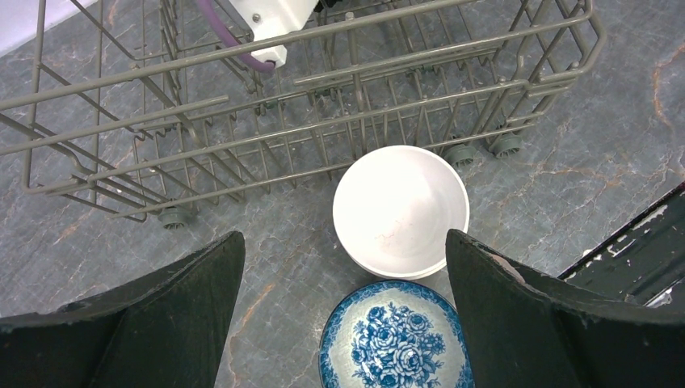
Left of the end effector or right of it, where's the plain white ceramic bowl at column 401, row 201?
Right.
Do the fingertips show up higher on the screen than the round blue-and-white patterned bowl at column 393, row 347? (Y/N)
Y.
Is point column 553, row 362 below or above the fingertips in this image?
Below.
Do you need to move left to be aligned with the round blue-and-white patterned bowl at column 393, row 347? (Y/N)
N.
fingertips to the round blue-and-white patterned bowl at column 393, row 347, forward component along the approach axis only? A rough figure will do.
Approx. 0.01 m.
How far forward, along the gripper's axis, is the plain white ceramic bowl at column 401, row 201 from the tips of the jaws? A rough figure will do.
Approx. 0.12 m.
